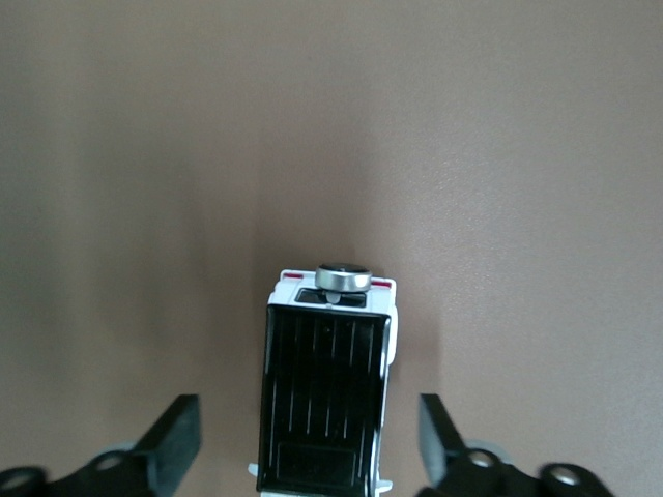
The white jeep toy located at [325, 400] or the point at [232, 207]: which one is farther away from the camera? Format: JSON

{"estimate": "point at [232, 207]"}

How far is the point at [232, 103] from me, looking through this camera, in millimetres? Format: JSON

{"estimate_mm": 175}

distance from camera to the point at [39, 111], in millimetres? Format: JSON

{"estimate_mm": 181}

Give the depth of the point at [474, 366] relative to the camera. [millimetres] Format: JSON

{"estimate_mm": 180}

